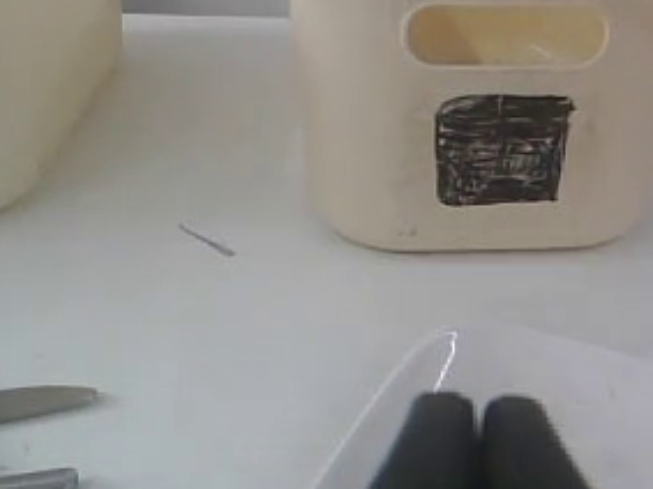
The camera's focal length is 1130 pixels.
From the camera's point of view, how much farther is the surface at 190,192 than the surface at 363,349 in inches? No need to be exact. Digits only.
4

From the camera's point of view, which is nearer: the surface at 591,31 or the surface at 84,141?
surface at 591,31

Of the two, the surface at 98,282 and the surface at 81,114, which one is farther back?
surface at 81,114

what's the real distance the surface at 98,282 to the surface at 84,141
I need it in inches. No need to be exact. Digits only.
5

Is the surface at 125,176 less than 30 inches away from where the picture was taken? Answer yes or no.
yes

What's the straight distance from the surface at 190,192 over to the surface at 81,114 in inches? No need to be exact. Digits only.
4

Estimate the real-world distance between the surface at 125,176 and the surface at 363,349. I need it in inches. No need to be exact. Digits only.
7

